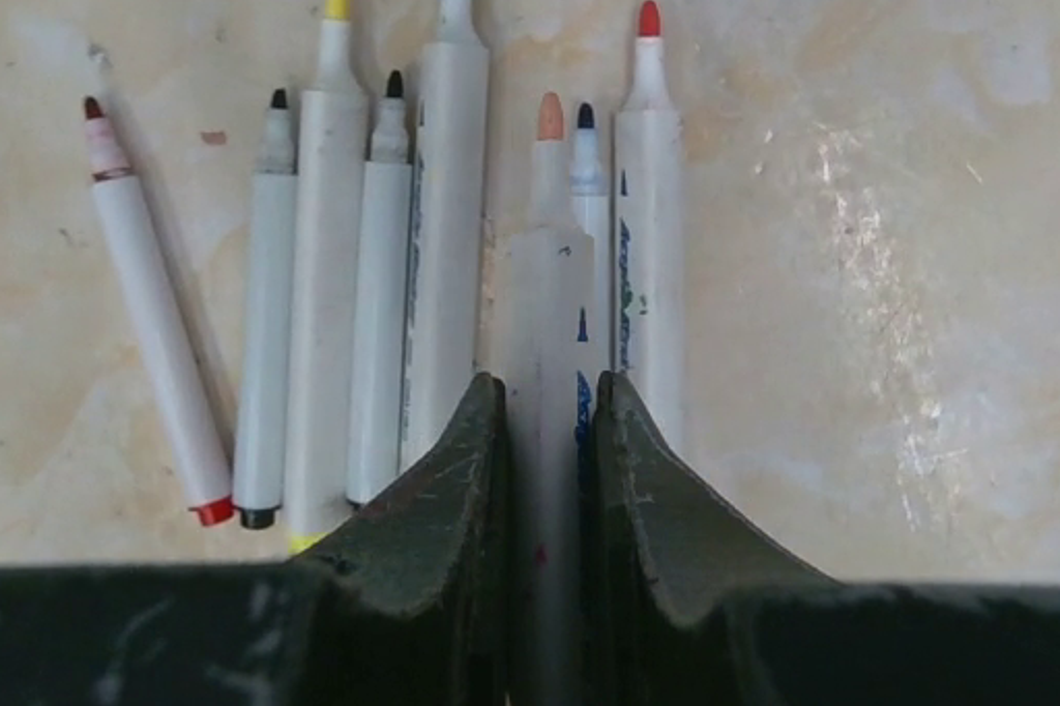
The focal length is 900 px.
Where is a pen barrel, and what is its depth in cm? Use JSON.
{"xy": [143, 278], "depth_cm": 17.7}
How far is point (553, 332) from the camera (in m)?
0.120
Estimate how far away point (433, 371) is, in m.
0.170
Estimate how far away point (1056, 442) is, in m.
0.174
